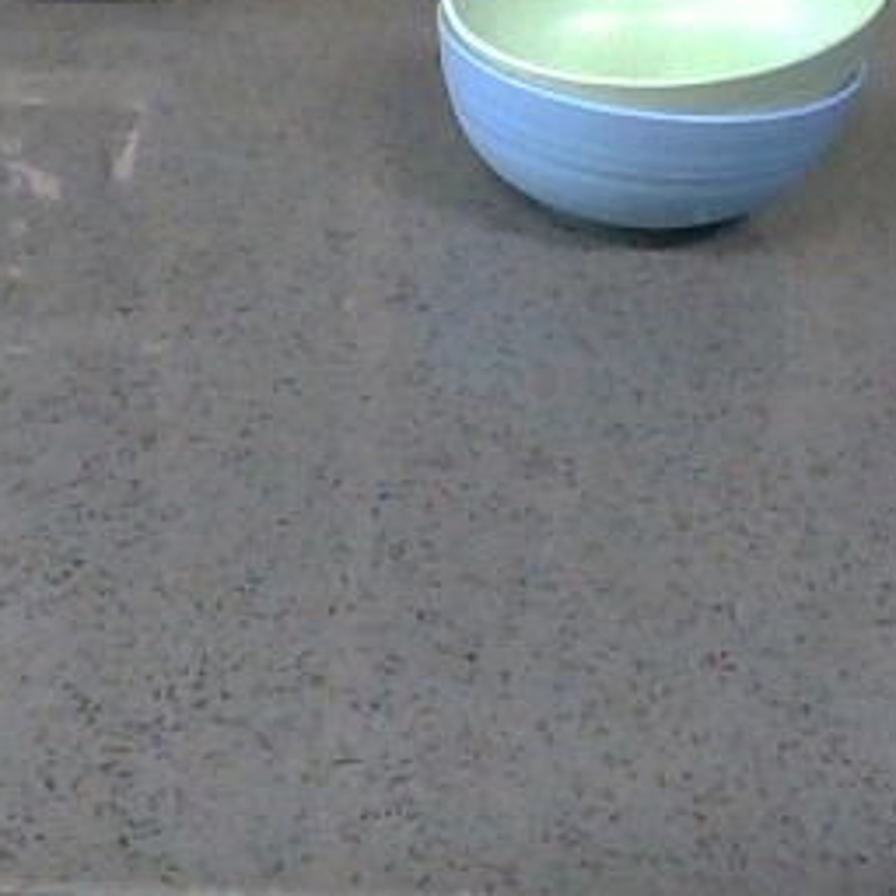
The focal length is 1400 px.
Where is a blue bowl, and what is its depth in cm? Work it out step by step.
Position in the image: (645, 169)
Edges: (455, 111), (816, 156)
Size in pixels = √((816 − 455)² + (156 − 111)²) = 364 px
Physical size ≈ 10.9 cm
Depth = focal length × physical size / size in pixels = 1400 × 10.9 / 364 = 41.9 cm
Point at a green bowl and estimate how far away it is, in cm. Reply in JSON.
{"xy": [701, 1], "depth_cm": 48.3}
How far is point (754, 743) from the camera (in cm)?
27.3
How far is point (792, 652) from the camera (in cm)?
29.5
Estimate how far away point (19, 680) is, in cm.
28.0
